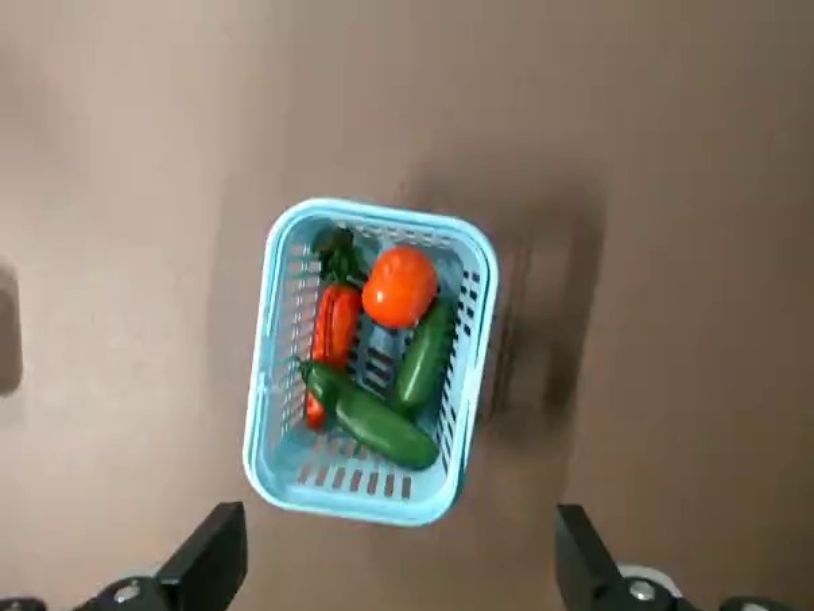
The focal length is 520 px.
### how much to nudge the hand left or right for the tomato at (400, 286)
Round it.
left: 1 inch

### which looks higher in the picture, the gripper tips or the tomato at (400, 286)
the tomato at (400, 286)

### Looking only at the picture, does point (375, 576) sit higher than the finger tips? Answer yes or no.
no

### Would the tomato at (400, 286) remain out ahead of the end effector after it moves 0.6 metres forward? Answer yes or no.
no

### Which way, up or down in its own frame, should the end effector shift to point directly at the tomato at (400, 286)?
up

